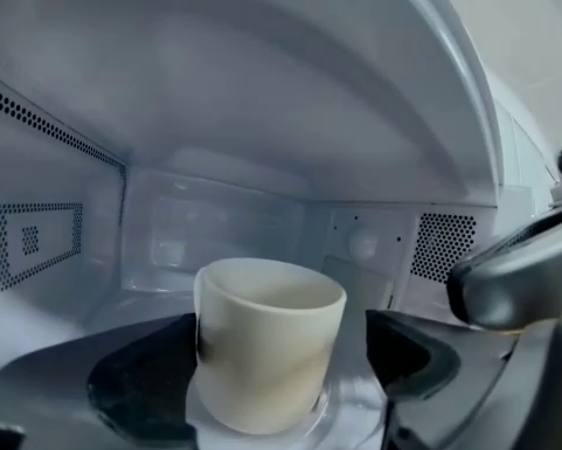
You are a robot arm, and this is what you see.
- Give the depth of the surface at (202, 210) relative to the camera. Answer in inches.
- 9.8 inches
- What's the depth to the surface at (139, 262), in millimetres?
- 219 millimetres
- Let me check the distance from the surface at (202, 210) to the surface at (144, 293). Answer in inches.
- 6.1 inches
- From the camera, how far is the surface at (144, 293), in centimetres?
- 21.6 centimetres
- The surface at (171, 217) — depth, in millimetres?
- 233 millimetres
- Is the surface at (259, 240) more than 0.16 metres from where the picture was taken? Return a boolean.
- true
